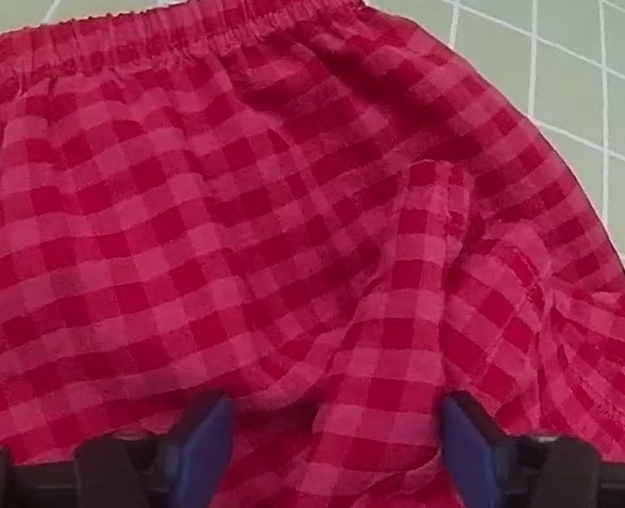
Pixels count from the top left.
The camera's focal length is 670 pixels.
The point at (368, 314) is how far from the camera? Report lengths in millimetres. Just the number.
164
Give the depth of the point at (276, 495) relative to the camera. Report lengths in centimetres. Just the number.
14.6
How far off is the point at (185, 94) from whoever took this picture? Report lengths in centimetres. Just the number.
18.5
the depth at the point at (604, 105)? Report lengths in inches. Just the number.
10.5
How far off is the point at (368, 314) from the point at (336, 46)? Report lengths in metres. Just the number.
0.082
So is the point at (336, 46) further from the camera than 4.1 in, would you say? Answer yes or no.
Yes
